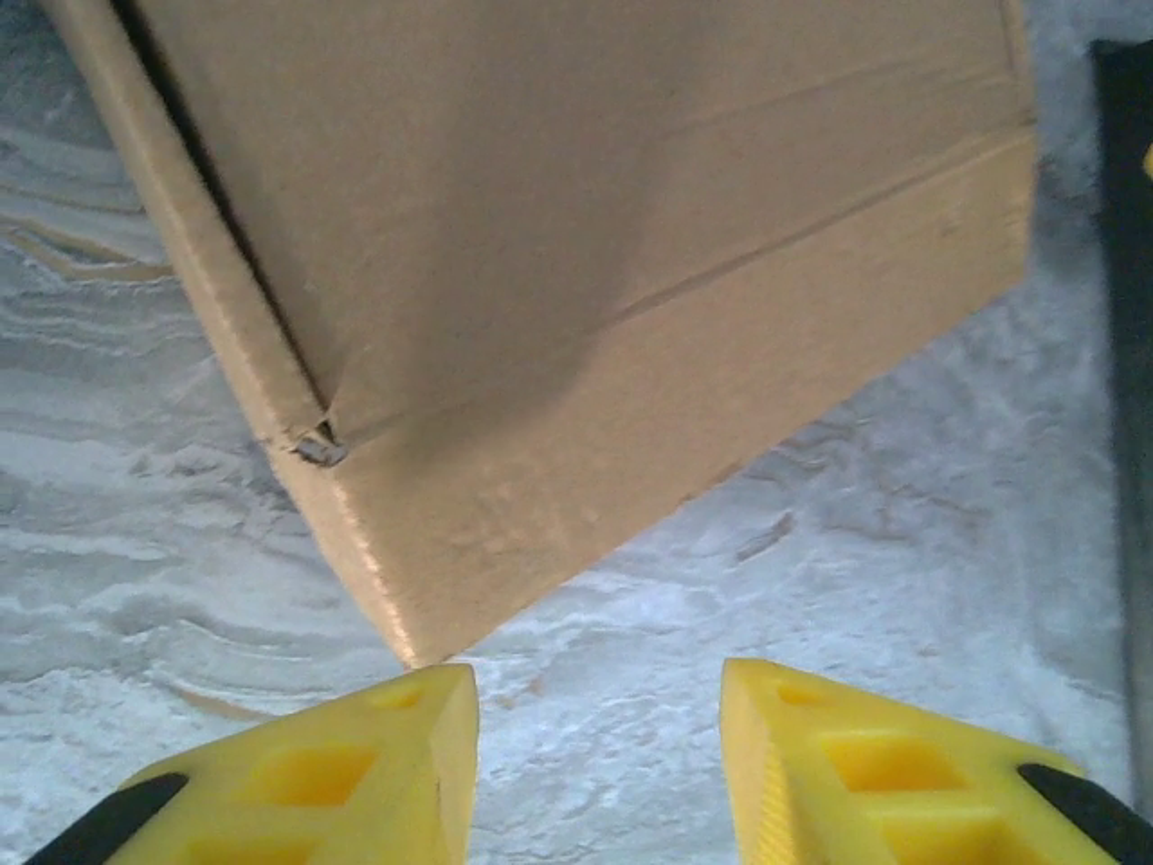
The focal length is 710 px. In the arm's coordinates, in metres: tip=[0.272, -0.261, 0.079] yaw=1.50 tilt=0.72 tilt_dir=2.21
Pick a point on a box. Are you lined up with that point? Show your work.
Box: pixel (595, 236)
Where the gripper would land, going straight down: (501, 645)
Error right in the image ≈ 0.012 m
Error up in the image ≈ 0.067 m
Image right, in the arm's axes = (cos(yaw), sin(yaw)) = (cos(1.50), sin(1.50)) = (0.071, 0.997)
Image up, in the arm's axes = (-sin(yaw), cos(yaw)) = (-0.997, 0.071)
Move = error right * image right + error up * image up = 0.012 * (0.071, 0.997) + 0.067 * (-0.997, 0.071) = (-0.066, 0.017) m
New position = tip + move = (0.272, -0.261) + (-0.066, 0.017) = (0.206, -0.244) m
Distance to move = sqrt((-0.066)^2 + 0.017^2) = 0.068 m
Lined up (within 0.02 m)? 0.068 >= 0.02, so no
